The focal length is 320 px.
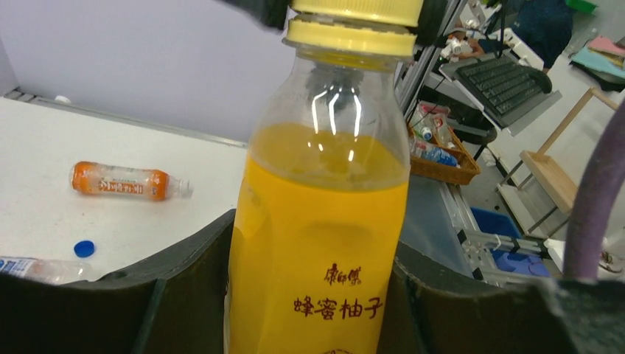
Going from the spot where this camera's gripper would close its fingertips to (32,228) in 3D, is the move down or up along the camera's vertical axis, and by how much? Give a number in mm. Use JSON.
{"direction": "down", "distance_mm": 72}

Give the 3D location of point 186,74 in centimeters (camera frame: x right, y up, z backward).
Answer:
(-32.4, 28.0, -83.1)

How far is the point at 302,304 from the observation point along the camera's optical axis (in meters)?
0.083

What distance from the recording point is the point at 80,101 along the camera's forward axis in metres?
0.892

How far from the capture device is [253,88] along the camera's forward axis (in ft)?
2.799

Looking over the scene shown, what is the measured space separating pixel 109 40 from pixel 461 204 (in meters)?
1.058

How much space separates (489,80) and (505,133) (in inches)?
98.42

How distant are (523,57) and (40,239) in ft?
3.883

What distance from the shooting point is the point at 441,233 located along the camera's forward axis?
0.854 metres

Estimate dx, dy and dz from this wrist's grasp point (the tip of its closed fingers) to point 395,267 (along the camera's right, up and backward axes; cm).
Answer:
(2.9, -0.7, 6.1)

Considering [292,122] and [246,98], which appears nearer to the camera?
[292,122]

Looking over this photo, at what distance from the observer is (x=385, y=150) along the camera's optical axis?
78 millimetres

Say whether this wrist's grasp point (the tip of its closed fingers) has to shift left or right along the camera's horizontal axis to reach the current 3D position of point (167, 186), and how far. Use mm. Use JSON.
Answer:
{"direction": "left", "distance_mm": 309}

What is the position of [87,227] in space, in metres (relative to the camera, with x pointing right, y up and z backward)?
(-0.432, -0.090, -0.610)

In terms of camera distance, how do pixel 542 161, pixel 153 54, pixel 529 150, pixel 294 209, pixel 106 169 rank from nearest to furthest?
pixel 294 209 < pixel 106 169 < pixel 153 54 < pixel 542 161 < pixel 529 150

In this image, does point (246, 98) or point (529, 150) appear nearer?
point (246, 98)

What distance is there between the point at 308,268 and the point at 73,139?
89.8cm

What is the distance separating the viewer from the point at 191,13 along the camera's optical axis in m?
0.734

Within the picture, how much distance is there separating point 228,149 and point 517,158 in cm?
249.8

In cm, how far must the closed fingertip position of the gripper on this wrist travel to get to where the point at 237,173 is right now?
69.7

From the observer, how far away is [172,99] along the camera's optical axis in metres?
0.881

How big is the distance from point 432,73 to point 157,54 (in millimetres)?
697

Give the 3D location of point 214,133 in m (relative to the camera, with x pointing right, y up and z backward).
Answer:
(-0.286, 0.140, -0.950)

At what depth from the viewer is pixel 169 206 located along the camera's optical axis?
0.694m

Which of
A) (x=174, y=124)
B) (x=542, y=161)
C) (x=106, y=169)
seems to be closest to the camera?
(x=106, y=169)

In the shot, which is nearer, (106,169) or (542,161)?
(106,169)

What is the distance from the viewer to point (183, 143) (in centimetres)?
85.3
